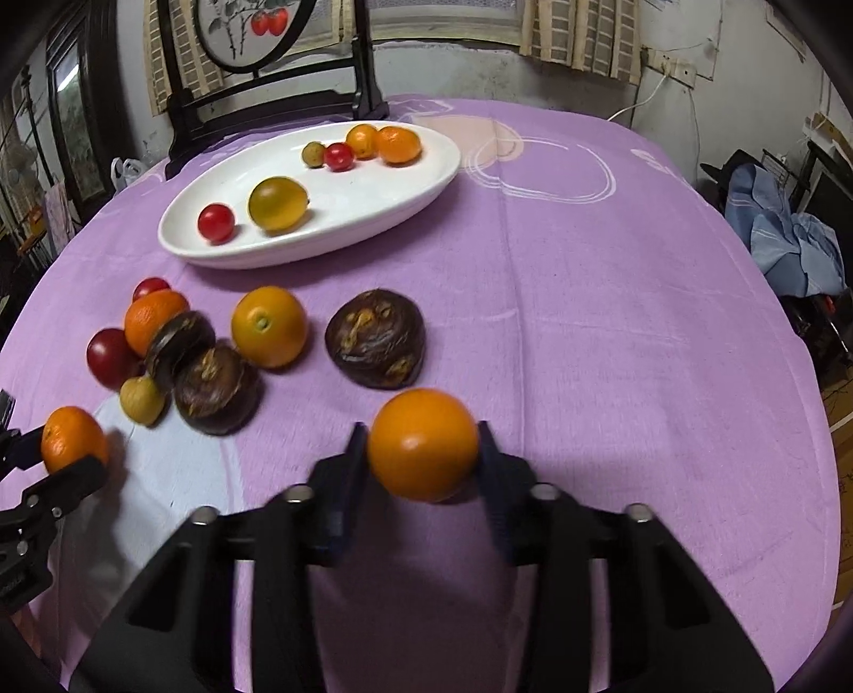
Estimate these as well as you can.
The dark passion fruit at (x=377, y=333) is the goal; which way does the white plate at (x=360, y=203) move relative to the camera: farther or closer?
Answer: Closer
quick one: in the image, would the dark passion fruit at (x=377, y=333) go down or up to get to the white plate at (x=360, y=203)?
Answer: Up
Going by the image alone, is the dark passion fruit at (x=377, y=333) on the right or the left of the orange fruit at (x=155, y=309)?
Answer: Right
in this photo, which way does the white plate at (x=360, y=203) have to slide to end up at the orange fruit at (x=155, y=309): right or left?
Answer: Left
